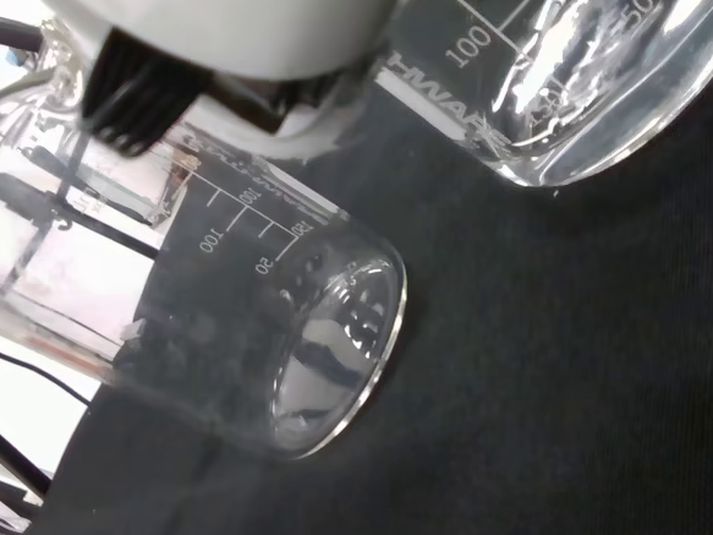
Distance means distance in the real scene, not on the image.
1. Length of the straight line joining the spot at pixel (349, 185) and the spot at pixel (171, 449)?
roughly 4.5 inches
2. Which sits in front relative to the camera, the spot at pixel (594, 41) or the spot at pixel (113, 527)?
The spot at pixel (594, 41) is in front.
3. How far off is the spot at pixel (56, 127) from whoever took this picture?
Maybe 5.7 inches.
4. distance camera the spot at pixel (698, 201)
Looks like 4.6 inches.
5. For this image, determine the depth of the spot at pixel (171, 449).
I'd estimate 10.5 inches.
